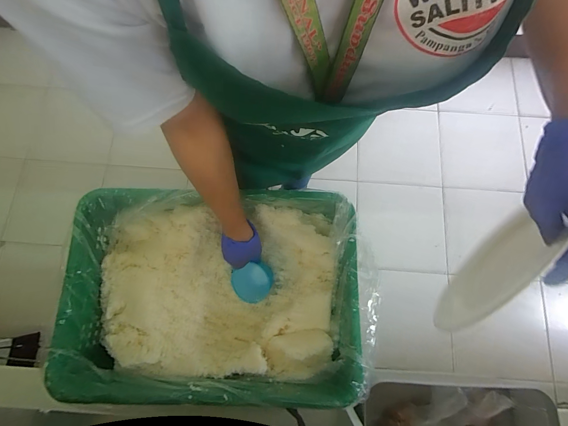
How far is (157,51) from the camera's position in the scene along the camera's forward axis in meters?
0.204

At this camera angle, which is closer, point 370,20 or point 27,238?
point 370,20

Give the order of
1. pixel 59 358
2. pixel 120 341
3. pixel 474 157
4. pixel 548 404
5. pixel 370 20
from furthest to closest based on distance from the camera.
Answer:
1. pixel 474 157
2. pixel 548 404
3. pixel 120 341
4. pixel 59 358
5. pixel 370 20

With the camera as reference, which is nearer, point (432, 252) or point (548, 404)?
point (548, 404)

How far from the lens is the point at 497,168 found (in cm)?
119.0

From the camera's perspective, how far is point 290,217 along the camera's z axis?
0.557 meters

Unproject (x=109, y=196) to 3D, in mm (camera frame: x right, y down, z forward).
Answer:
(-327, -32, 525)

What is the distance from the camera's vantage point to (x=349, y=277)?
496 mm

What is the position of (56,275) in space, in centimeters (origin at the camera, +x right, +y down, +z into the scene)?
(-132.4, 36.5, 162.7)

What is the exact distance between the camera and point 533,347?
1.223 m

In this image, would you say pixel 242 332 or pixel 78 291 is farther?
pixel 242 332

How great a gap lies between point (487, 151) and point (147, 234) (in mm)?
1372

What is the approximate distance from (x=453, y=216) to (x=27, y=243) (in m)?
2.078

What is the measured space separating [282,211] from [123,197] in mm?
302

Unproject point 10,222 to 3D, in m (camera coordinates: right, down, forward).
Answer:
(-1.256, 0.043, 1.278)

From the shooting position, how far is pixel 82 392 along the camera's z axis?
1.473 ft

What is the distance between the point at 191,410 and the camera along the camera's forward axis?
0.474 meters

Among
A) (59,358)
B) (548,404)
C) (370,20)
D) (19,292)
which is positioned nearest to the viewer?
(370,20)

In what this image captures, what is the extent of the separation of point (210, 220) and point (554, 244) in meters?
0.511

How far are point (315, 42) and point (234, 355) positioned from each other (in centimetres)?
51.1

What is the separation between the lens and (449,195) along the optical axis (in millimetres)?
1306

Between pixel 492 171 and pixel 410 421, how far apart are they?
1.029 meters

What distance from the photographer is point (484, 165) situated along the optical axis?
1.230m
